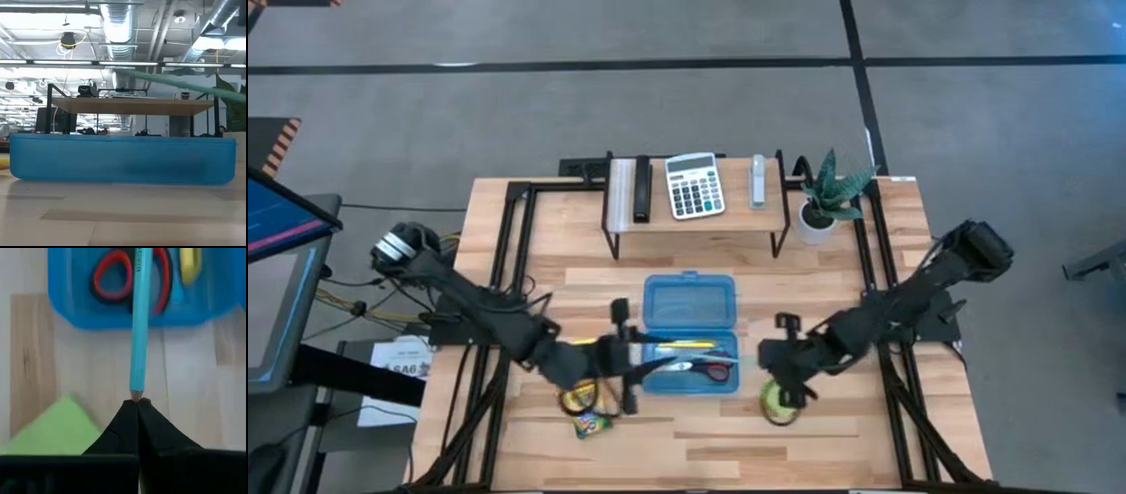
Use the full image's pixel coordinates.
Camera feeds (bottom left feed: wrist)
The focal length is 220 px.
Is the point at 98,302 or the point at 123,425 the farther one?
the point at 98,302

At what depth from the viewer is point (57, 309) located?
15.2 cm

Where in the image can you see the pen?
(136, 390)

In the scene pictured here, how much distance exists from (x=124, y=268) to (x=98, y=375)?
0.095 meters

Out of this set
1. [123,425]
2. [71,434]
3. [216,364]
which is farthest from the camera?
[216,364]

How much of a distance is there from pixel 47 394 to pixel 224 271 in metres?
0.172

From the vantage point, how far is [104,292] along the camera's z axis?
6.77 inches

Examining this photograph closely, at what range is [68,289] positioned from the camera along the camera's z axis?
0.190 m

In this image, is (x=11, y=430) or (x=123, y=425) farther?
(x=11, y=430)

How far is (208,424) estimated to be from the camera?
188 mm

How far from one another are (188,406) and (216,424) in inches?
1.06

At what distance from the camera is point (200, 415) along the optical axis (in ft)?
0.617

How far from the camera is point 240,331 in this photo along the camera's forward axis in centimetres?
19.8

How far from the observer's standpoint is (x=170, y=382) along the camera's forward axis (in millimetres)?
189

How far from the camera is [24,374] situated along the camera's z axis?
0.599 feet

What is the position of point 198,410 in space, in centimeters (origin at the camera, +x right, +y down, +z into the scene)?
(6.2, 3.3, 18.8)

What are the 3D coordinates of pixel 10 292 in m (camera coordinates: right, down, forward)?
(-0.099, -0.069, 0.189)

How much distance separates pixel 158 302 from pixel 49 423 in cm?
13.2
